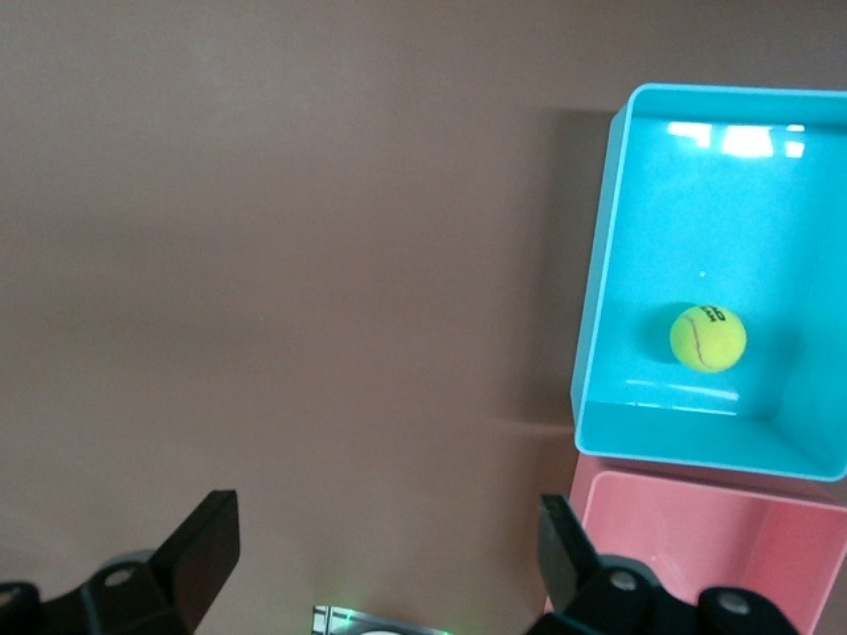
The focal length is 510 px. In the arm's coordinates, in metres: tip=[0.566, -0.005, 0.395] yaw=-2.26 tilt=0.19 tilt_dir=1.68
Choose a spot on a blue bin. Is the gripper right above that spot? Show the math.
Blue bin: pixel (594, 304)
Spot straight below the gripper: (461, 283)
Offset right in the image ≈ 0.124 m
Offset up in the image ≈ -0.004 m
Image right, in the arm's axes = (cos(yaw), sin(yaw)) = (cos(-2.26), sin(-2.26)) = (-0.636, -0.772)
Image up, in the arm's axes = (-sin(yaw), cos(yaw)) = (0.772, -0.636)
Move = offset right · image right + offset up · image up = 0.124 · (-0.636, -0.772) + (-0.004) · (0.772, -0.636) = (-0.082, -0.093) m
Goal = tip + move = (0.566, -0.005) + (-0.082, -0.093) = (0.484, -0.098) m
Length of the move = √((-0.082)² + (-0.093)²) = 0.124 m
Lined up (within 0.02 m)? 0.124 ≥ 0.02, so no
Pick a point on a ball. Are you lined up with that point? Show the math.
Ball: pixel (708, 339)
Spot straight below the gripper: (461, 283)
Offset right in the image ≈ 0.233 m
Offset up in the image ≈ -0.040 m
Image right, in the arm's axes = (cos(yaw), sin(yaw)) = (cos(-2.26), sin(-2.26)) = (-0.636, -0.772)
Image up, in the arm's axes = (-sin(yaw), cos(yaw)) = (0.772, -0.636)
Move = offset right · image right + offset up · image up = 0.233 · (-0.636, -0.772) + (-0.040) · (0.772, -0.636) = (-0.179, -0.154) m
Goal = tip + move = (0.566, -0.005) + (-0.179, -0.154) = (0.387, -0.159) m
Length of the move = √((-0.179)² + (-0.154)²) = 0.236 m
Lined up (within 0.02 m)? 0.236 ≥ 0.02, so no
